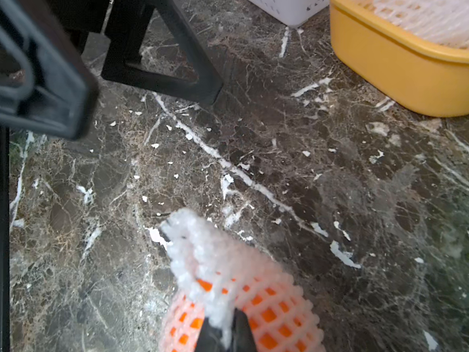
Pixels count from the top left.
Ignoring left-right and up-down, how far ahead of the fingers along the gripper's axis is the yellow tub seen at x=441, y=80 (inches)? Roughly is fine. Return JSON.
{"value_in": 5}
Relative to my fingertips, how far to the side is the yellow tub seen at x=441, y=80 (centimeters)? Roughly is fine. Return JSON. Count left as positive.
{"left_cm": -14}
